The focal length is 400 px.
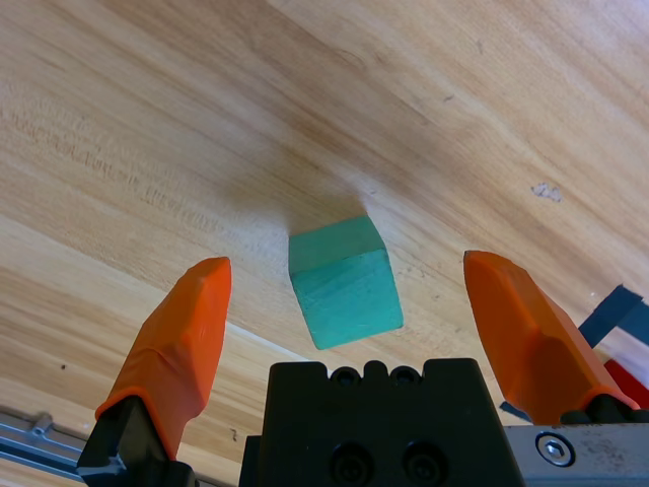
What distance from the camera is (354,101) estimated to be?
0.573 ft

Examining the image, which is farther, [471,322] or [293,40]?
[471,322]

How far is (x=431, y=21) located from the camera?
0.165 metres

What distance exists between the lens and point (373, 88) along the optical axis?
173 mm

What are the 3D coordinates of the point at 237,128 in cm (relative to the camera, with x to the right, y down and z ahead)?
(-3.8, -5.2, 17.5)

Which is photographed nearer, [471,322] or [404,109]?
[404,109]

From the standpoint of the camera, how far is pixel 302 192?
18.9cm

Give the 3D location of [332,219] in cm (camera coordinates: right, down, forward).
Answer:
(0.4, -1.3, 19.5)

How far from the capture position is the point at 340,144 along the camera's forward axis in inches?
7.15

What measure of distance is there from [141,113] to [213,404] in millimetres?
164

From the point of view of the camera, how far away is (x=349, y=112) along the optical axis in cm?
17.6

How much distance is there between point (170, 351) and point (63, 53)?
0.447 feet

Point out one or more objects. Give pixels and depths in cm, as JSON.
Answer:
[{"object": "green cube", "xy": [343, 281], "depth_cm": 16.3}]

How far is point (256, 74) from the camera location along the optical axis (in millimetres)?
167

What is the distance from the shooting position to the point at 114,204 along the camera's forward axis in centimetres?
18.4

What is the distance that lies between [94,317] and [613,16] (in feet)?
0.919

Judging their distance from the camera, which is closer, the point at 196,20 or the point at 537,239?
the point at 196,20

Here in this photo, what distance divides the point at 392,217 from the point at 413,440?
0.477 ft
